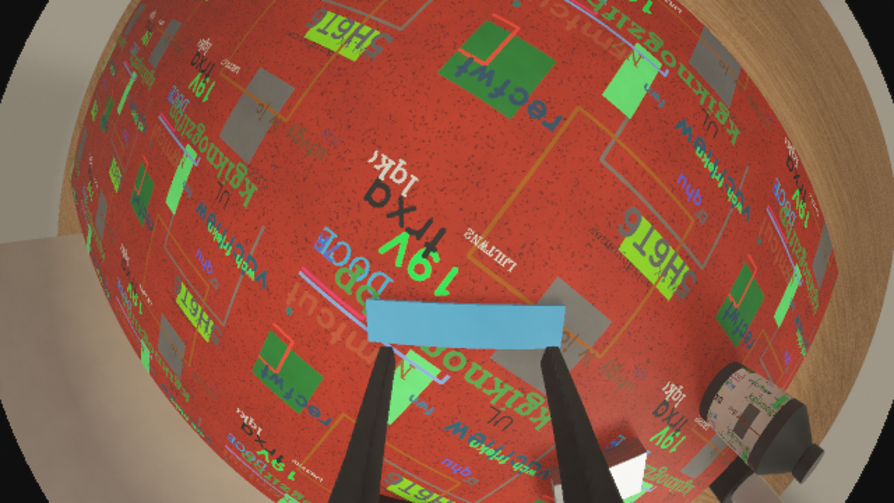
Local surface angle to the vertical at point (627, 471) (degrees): 90°
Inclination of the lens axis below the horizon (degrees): 82°
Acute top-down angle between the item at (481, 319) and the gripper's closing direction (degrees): 0°
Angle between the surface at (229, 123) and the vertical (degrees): 90°
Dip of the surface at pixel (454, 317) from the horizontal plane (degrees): 0°
